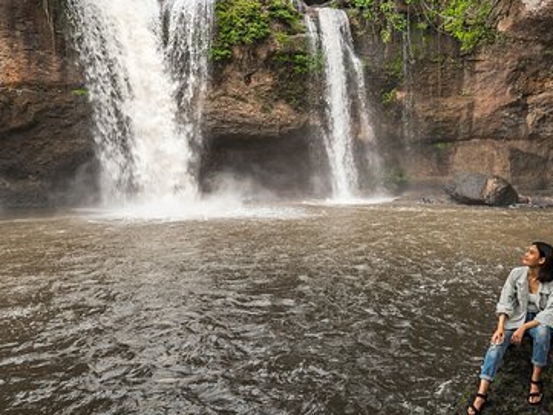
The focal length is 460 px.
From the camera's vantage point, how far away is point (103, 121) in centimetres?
1908

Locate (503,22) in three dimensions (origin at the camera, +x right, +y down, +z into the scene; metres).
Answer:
(10.02, -8.22, 18.55)

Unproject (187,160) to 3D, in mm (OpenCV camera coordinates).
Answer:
(-3562, -2031, 20081)

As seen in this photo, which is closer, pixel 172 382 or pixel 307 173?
pixel 172 382

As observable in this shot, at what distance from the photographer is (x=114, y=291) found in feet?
23.5

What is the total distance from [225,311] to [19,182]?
15996 mm

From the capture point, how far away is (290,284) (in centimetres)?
720

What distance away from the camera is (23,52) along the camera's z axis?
1782cm

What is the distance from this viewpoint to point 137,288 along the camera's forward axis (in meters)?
7.24

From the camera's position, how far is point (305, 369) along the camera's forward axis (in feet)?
14.6

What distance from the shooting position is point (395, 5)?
21.1 metres

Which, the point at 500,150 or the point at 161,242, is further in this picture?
the point at 500,150

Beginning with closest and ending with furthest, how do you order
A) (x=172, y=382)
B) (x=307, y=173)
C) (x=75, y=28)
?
(x=172, y=382), (x=75, y=28), (x=307, y=173)

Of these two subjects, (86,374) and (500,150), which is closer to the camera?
(86,374)

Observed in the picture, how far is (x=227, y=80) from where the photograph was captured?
2032cm

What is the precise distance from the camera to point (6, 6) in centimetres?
1746

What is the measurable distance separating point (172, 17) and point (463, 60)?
43.5ft

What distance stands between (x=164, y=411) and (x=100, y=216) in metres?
12.8

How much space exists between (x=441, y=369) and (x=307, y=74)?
61.0ft

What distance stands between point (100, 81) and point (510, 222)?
626 inches

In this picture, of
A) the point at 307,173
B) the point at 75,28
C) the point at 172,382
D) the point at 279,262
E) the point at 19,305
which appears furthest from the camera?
the point at 307,173

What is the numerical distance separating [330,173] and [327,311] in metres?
16.4

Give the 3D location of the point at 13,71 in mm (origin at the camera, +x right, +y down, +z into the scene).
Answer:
(-8998, -4817, 17664)
